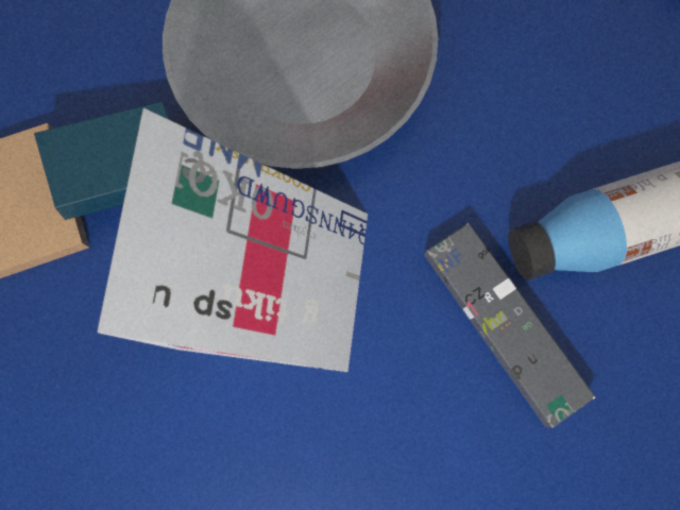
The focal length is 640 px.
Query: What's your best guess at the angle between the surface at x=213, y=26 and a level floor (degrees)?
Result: 30 deg.
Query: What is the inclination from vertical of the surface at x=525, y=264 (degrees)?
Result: 0 deg.
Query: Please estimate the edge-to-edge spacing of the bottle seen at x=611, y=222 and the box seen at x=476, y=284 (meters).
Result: 0.007 meters.
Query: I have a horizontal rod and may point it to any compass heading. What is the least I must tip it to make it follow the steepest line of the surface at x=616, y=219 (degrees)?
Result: 2 deg.
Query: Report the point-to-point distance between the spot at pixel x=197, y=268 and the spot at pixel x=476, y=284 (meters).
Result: 0.157 meters.
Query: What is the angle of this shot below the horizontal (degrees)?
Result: 78 deg.
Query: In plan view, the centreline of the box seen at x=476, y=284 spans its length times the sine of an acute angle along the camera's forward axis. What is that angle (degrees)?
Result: 56 deg.
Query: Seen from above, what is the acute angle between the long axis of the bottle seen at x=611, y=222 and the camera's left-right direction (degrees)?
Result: 18 deg.
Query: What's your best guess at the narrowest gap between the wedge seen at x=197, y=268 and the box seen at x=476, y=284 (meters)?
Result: 0.036 meters.
